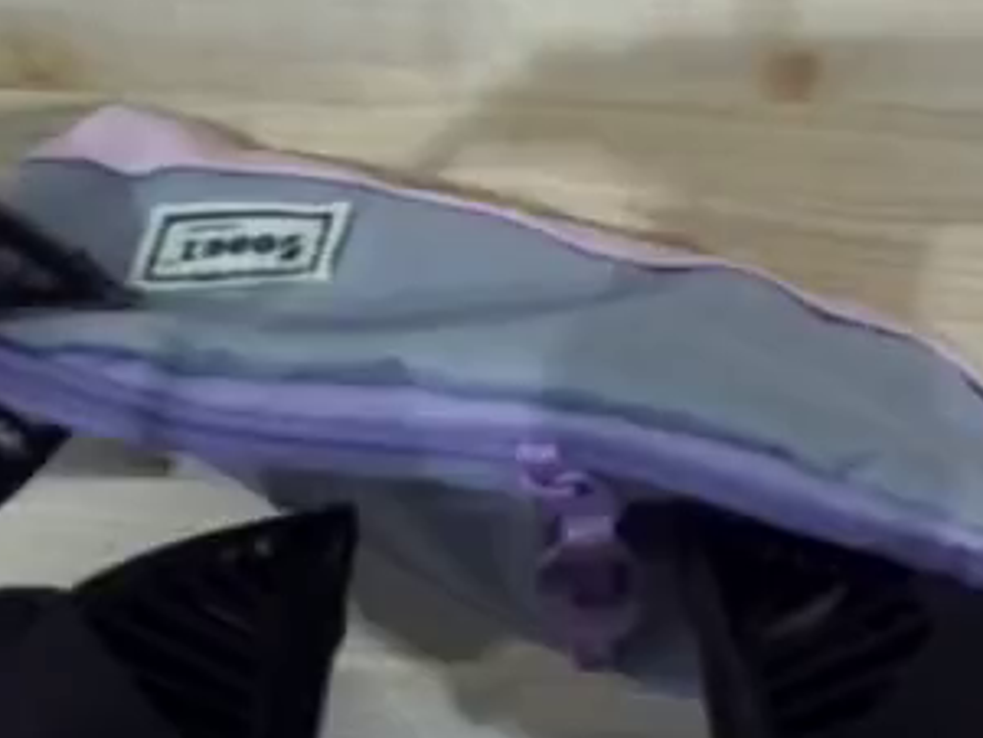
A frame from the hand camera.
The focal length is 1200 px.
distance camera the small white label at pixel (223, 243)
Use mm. That's 217 millimetres.
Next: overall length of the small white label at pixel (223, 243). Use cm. 3.7 centimetres.
